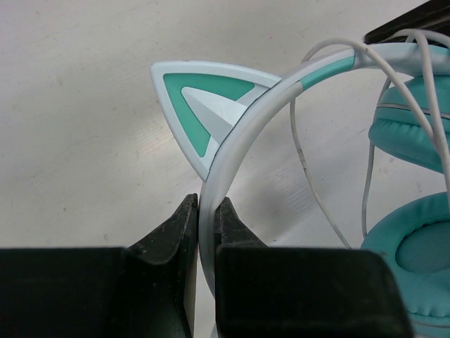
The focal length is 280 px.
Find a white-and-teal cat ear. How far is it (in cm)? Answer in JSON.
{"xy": [205, 96], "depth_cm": 11.5}
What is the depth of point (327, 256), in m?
0.033
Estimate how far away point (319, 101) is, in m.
0.316
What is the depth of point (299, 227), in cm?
30.5
